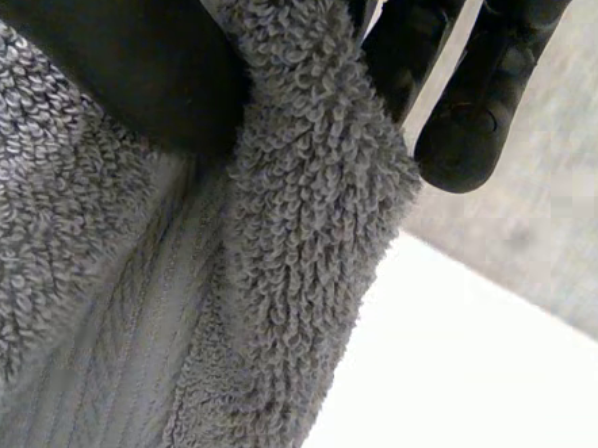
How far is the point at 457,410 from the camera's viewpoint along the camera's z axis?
0.527m

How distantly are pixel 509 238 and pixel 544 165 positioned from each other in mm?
102

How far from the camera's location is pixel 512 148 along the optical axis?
648 mm

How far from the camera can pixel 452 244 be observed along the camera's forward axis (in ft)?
2.362

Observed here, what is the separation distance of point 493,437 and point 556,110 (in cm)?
36.3

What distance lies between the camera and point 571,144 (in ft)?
2.000

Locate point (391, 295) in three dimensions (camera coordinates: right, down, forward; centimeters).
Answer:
(10.7, 8.2, 62.6)

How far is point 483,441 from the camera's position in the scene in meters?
0.510

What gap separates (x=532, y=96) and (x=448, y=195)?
6.32 inches

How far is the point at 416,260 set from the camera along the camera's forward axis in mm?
696

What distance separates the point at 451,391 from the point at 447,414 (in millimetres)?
30

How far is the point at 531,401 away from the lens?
0.559 meters

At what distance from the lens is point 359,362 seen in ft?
1.759

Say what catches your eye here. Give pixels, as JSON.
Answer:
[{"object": "towel", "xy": [35, 320]}]

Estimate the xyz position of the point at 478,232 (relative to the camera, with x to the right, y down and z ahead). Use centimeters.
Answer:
(23.2, 1.0, 69.7)

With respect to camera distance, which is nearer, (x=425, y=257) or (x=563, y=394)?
(x=563, y=394)
